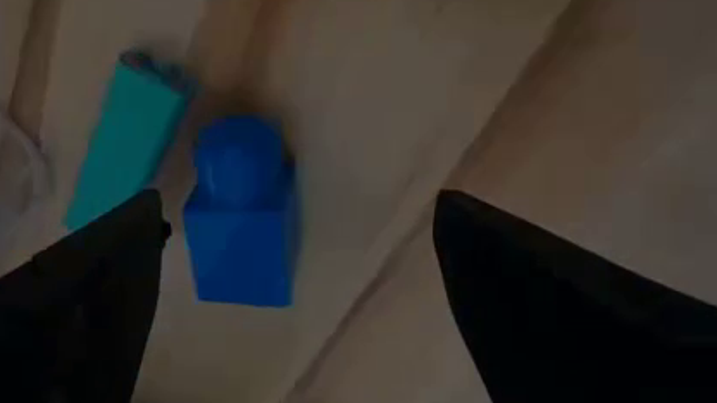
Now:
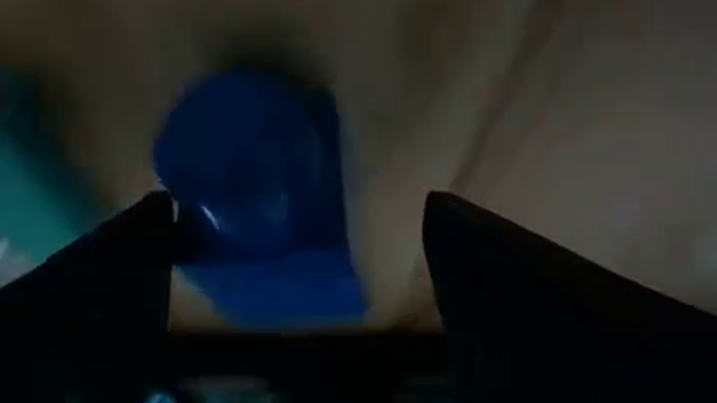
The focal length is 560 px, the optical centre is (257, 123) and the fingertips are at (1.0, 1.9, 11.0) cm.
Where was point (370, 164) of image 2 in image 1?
[308, 244]
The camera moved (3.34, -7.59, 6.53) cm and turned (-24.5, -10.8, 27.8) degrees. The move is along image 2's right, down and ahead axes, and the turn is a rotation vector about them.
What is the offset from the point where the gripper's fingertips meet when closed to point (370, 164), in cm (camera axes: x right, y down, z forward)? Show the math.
In image 1: (308, 244)
Lens distortion: small
With the camera's turn undone = (308, 244) rotated by (24.5, 10.8, -27.8) degrees = (411, -57)
Disparity in y = -57 - 164 = -221 px
Pixels from centre = -57 - 123 = -180 px
Depth = (focal length * move down - pixels from centre * move ahead) / disparity = (560 * (-7.59) - (-180) * 6.53) / (-221) = (-4250.4 - (-1175.4)) / (-221) = -3075 / (-221) = 13.9 cm
Right of the camera = (x - centre x) * depth / focal length = (370 - 257) * 13.9 / 560 = 2.8 cm
Down from the camera = (y - centre y) * depth / focal length = (164 - 123) * 13.9 / 560 = 1.0 cm
Offset = (right, down, depth) - fingertips = (2.8, 1.0, 13.9) - (1.0, 1.9, 11.0) = (1.8, -0.9, 2.9) cm
Between the fingers? no
